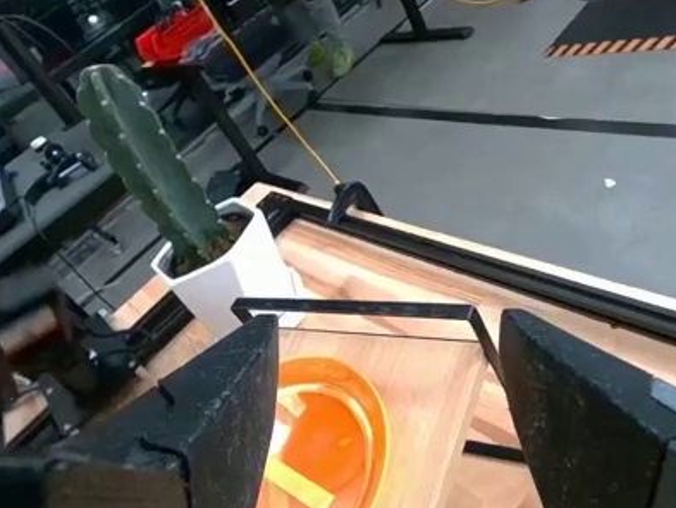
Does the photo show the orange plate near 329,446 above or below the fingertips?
below
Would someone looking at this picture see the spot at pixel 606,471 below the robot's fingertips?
yes
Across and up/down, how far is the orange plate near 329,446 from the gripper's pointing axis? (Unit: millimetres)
left by 16 mm / down by 182 mm
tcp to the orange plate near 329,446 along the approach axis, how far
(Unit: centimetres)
approx. 17.9 cm
